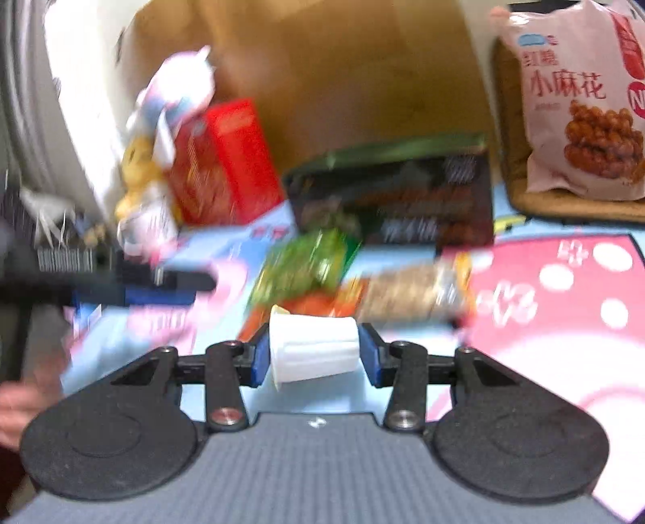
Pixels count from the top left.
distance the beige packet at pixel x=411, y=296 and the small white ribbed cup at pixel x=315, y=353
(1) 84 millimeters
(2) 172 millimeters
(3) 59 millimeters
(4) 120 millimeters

(1) 84 millimeters

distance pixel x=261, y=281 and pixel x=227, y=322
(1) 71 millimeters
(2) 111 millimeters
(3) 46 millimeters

(3) 46 millimeters

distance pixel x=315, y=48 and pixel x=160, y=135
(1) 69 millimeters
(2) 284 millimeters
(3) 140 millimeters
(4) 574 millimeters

(2) 284 millimeters

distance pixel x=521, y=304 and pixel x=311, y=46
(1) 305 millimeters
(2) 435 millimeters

(2) 435 millimeters

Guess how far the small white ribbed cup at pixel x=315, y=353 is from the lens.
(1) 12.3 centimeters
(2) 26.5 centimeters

(1) 12.3 centimeters

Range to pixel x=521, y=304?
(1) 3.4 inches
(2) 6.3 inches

(2) 6.3 inches

